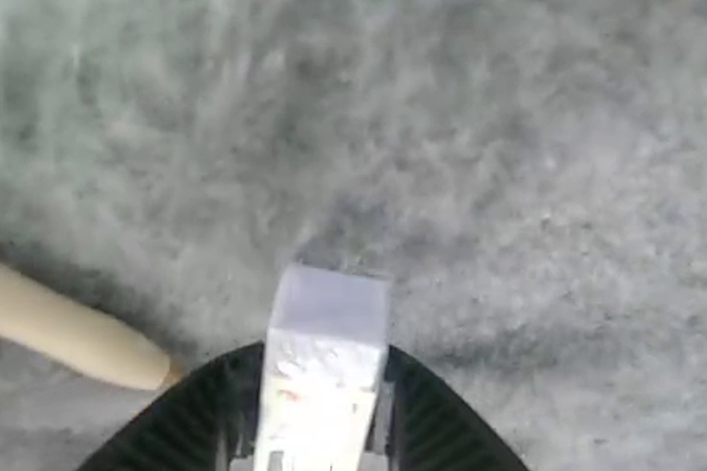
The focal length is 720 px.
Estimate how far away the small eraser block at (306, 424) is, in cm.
12.4
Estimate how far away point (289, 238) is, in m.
0.146
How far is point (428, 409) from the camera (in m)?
0.118
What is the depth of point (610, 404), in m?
0.176
